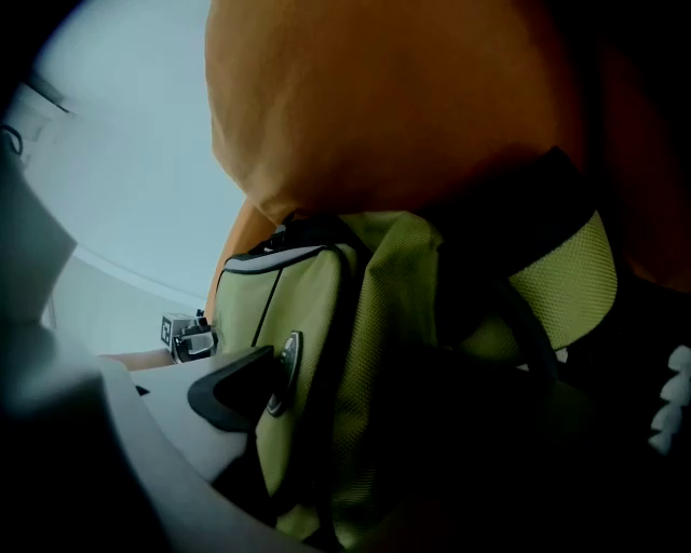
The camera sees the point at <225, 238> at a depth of 1.038 meters.
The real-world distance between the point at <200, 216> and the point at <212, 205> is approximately 0.115 meters.
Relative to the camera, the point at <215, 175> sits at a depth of 0.868 meters.
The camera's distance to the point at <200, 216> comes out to 0.892 meters.
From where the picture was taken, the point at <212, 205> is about 0.921 meters away.
